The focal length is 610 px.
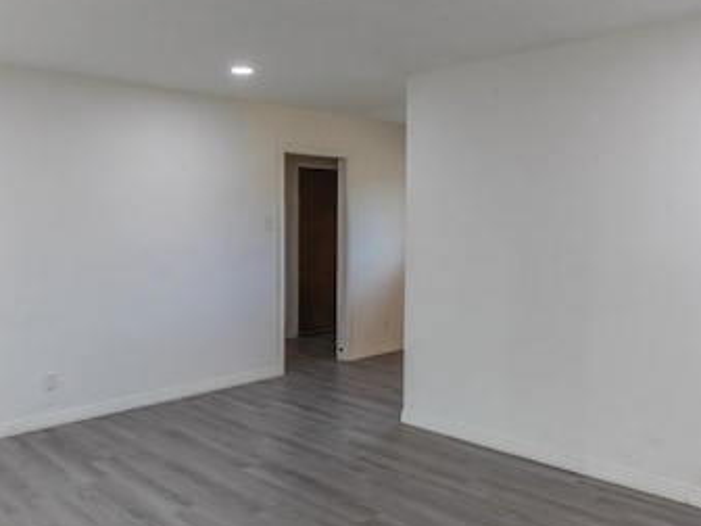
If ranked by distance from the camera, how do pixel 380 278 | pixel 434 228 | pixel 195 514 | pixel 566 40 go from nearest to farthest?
pixel 195 514, pixel 566 40, pixel 434 228, pixel 380 278

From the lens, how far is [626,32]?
3350 mm

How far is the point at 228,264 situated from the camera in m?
5.20

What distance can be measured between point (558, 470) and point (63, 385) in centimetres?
330

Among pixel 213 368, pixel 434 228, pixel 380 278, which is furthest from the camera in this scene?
pixel 380 278

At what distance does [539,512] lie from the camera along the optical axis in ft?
10.2

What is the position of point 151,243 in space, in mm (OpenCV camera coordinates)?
(-1556, -156, 4683)

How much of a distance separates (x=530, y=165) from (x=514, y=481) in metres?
1.83

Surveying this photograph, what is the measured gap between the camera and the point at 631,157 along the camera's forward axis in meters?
3.39

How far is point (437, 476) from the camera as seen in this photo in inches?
138

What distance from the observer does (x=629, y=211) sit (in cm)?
342

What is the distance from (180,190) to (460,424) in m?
2.75

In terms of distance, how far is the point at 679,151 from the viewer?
3.24 metres

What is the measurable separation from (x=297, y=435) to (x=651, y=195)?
2576 mm

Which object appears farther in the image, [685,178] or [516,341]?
[516,341]

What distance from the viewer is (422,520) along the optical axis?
2.98 m

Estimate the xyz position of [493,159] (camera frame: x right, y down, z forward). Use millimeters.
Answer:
(894, -655, 3926)

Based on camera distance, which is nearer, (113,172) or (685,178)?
(685,178)

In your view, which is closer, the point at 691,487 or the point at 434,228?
the point at 691,487

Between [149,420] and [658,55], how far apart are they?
391 cm

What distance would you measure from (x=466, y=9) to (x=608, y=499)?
8.45 feet

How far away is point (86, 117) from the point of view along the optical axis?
4.28m

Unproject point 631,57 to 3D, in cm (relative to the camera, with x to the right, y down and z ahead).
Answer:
(149, -110, 336)
